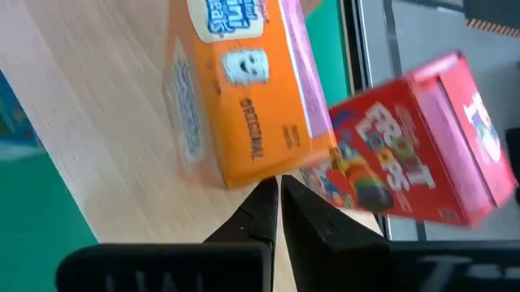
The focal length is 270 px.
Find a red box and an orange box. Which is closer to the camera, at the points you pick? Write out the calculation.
Red box: pixel (419, 167), depth ≈ 11.6 cm
Orange box: pixel (246, 100), depth ≈ 8.5 cm
Comparison: 8.5 < 11.6
Closer to the camera: orange box
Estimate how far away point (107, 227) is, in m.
0.167
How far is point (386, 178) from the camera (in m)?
0.135
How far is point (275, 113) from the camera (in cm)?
8.6
